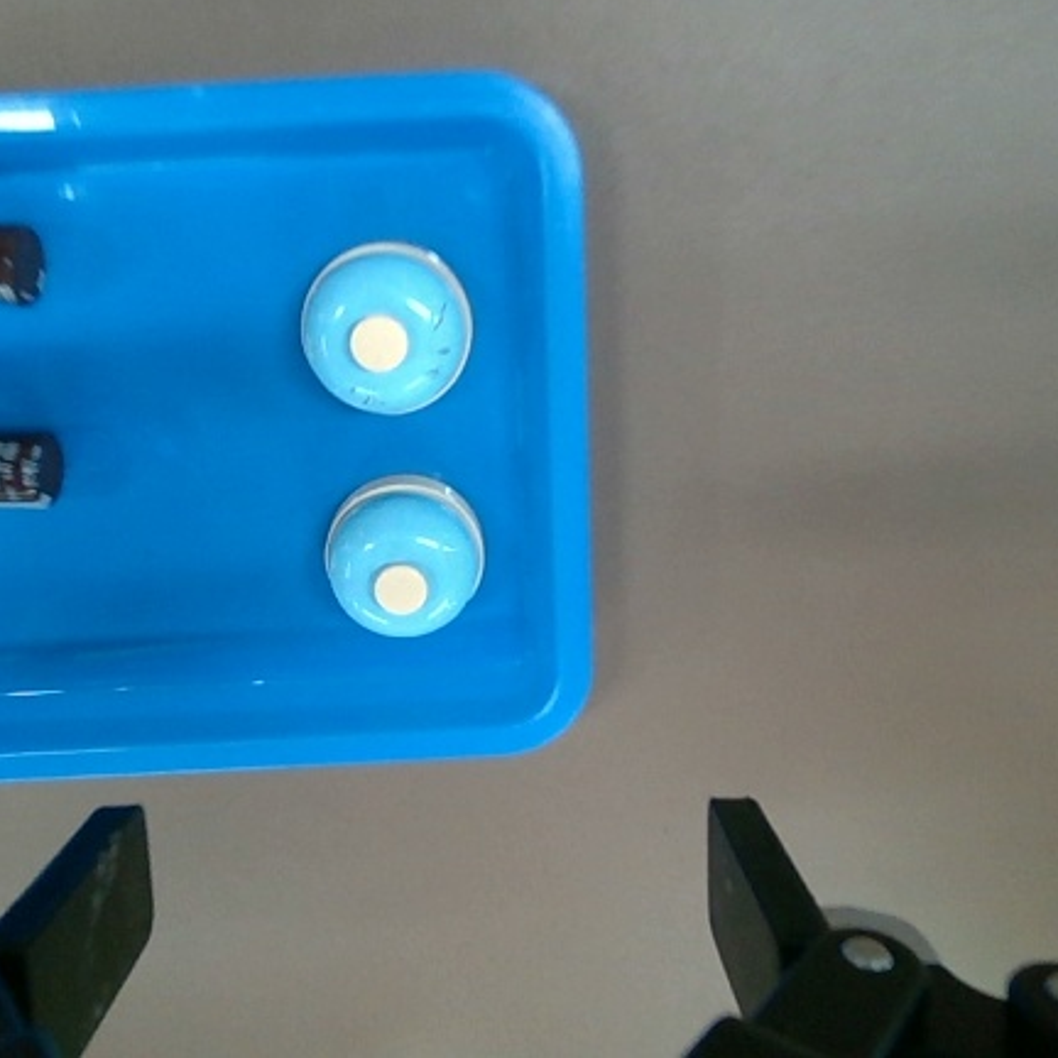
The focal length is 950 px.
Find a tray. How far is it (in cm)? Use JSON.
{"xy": [150, 623], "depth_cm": 40.6}
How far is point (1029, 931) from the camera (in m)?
0.464
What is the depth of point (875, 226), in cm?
36.3
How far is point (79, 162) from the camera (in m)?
0.347
